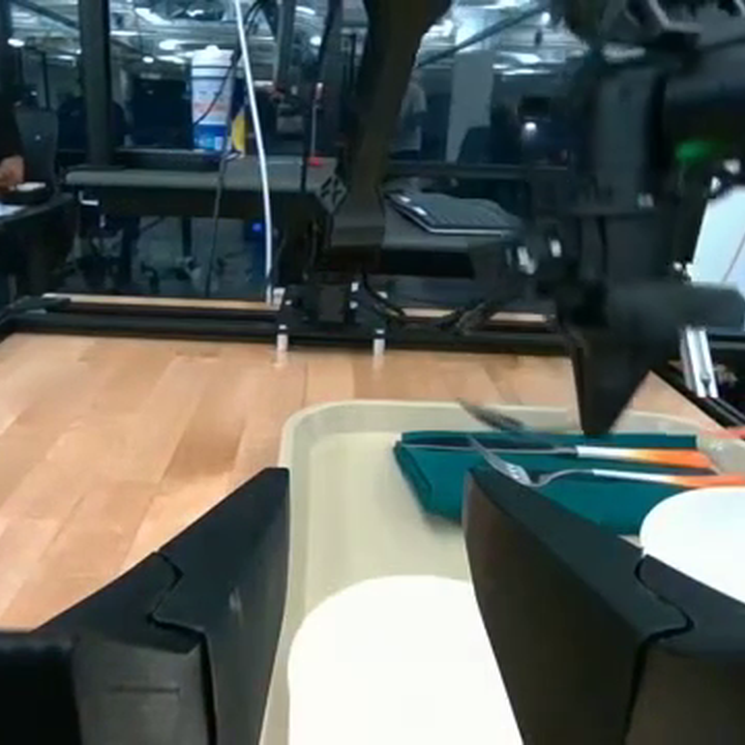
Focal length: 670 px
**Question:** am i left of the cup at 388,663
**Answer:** yes

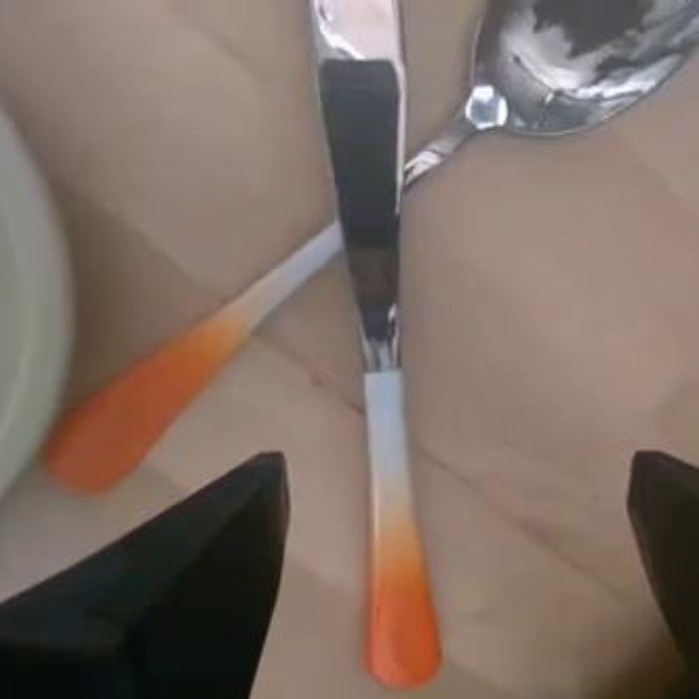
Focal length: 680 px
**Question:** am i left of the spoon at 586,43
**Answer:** yes

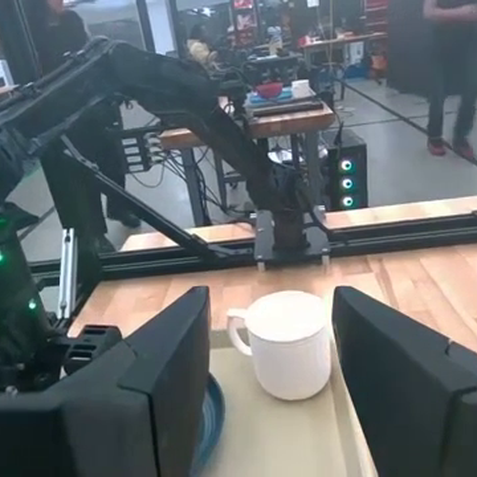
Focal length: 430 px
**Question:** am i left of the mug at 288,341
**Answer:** yes

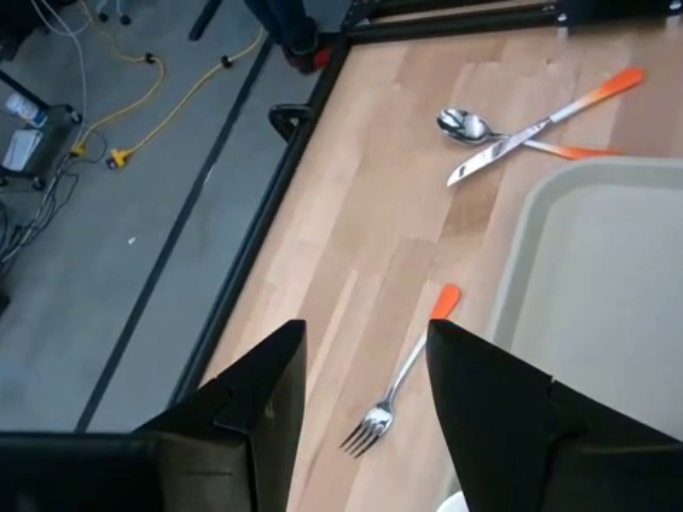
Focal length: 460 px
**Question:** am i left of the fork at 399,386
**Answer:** yes

